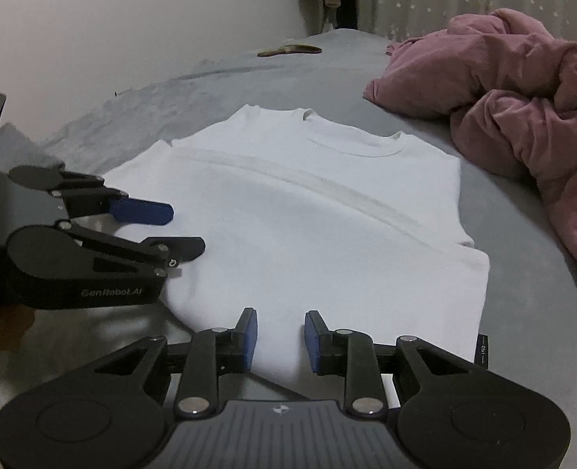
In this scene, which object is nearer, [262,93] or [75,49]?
[262,93]

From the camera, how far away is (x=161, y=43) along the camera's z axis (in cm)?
112.6

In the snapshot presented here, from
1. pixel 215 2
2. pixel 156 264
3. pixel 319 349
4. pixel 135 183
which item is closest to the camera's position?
pixel 319 349

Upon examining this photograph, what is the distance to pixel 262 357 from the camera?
0.14 meters

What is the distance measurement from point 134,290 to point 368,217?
0.553ft

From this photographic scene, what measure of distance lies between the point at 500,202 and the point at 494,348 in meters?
0.19

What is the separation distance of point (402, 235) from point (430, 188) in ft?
0.30

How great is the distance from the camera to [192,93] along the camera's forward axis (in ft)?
1.63

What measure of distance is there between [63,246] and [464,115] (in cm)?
44.8

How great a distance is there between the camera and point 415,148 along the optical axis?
0.32 m

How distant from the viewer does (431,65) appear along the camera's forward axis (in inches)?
13.41

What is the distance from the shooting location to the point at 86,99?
0.94 m

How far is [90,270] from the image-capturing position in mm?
114

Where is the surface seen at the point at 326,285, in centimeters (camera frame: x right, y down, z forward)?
(2.5, 3.2, 18.6)

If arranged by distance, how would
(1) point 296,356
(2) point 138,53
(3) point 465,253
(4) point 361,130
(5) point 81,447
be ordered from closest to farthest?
(5) point 81,447 < (1) point 296,356 < (3) point 465,253 < (4) point 361,130 < (2) point 138,53

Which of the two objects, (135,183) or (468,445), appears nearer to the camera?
(468,445)

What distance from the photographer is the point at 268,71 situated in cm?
61.2

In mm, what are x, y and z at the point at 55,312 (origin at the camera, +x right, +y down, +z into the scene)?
(-183, 59, 173)

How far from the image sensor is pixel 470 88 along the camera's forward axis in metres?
0.32

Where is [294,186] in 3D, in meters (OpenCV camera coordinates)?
(0.005, -0.040, 0.246)

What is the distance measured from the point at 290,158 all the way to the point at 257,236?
124 mm

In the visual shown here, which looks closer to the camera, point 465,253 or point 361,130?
point 465,253

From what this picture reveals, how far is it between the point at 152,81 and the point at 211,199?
131.3 centimetres
